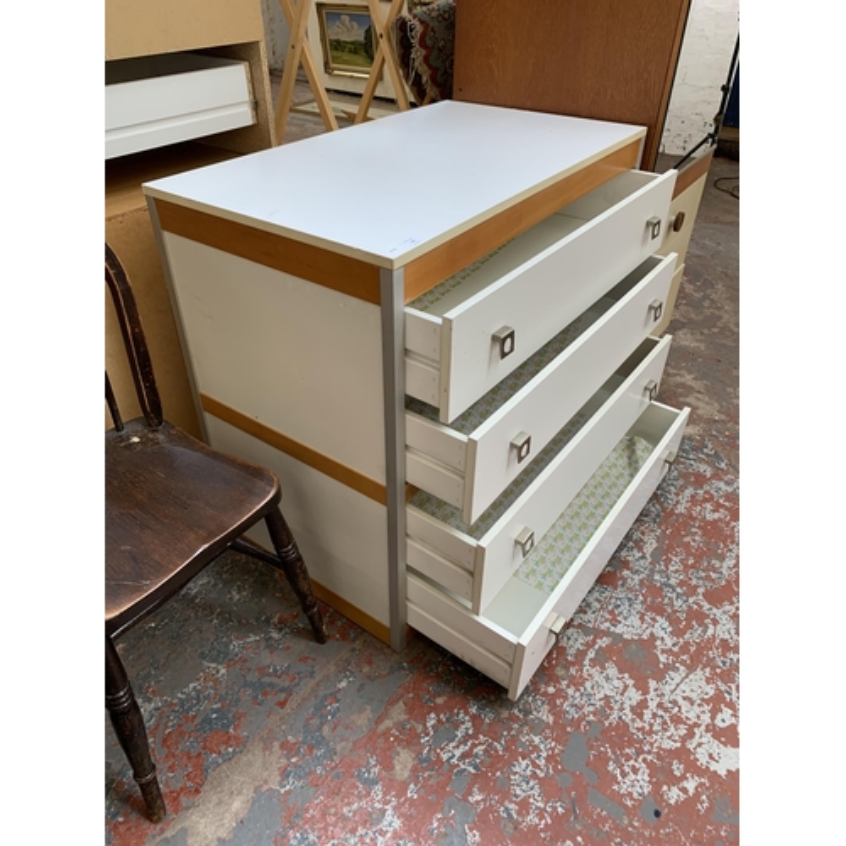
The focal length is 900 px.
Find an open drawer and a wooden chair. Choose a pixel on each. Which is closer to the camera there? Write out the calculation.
Open drawer: pixel (554, 562), depth ~ 165.0 cm
Wooden chair: pixel (171, 523), depth ~ 134.3 cm
Depths: 134.3 < 165.0
Answer: wooden chair
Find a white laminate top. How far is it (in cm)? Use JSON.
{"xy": [398, 178], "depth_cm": 139.5}
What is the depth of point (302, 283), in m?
1.286
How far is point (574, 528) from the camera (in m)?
1.720
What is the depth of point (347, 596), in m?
1.633
